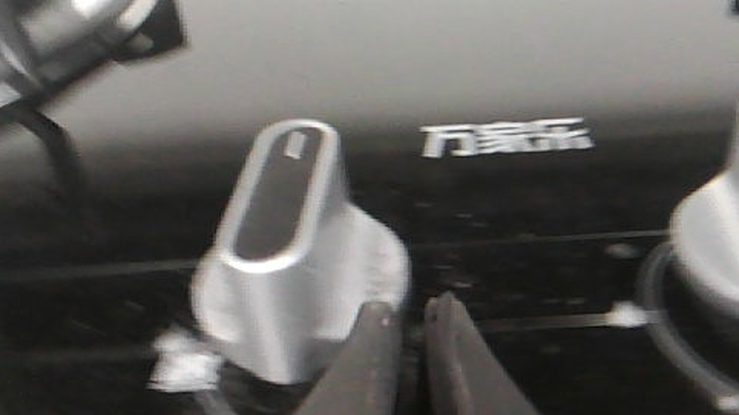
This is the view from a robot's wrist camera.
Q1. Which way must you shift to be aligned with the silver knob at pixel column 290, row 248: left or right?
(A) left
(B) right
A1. A

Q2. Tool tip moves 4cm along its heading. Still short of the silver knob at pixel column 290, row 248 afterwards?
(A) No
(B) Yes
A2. A

